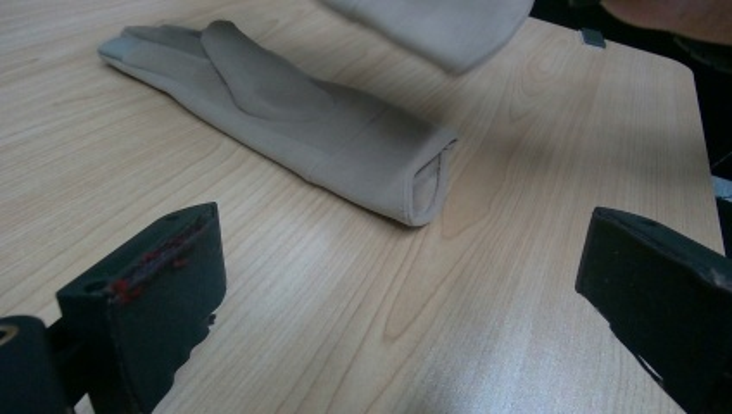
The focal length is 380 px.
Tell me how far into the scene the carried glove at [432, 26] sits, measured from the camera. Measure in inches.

That's 6.5 inches.

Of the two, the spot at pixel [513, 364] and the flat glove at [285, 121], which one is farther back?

It would be the flat glove at [285, 121].

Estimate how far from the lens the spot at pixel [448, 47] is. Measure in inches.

Its depth is about 6.4 inches.

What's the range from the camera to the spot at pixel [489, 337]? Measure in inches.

It's roughly 5.6 inches from the lens.

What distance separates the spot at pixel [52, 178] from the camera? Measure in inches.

6.8 inches from the camera.

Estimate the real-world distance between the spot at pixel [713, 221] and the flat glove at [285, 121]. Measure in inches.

Straight line: 9.8 inches.

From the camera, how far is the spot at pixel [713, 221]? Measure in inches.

I'd estimate 8.2 inches.

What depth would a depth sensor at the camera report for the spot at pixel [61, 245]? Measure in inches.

That's 5.9 inches.

